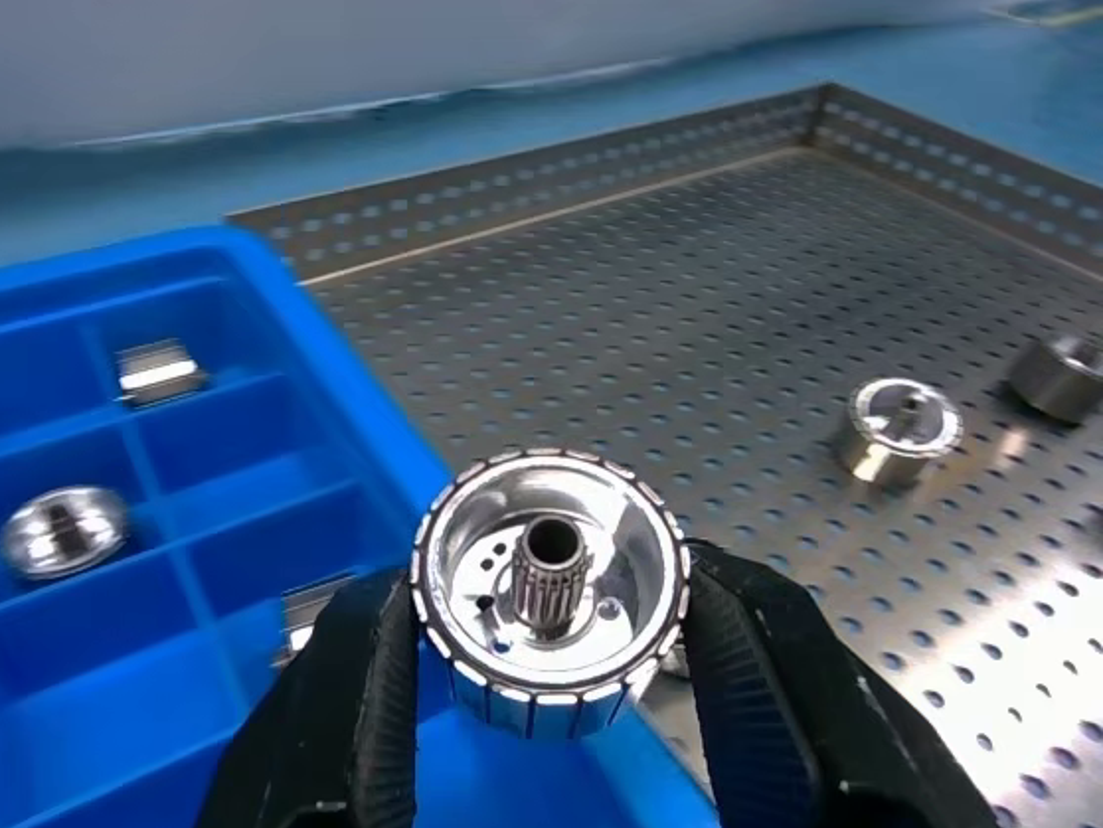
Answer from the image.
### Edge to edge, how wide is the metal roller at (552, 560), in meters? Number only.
0.037

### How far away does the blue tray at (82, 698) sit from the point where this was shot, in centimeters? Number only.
20.3

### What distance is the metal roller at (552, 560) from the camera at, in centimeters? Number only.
10.5

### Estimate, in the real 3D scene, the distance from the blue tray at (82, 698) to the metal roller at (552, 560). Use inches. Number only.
6.2

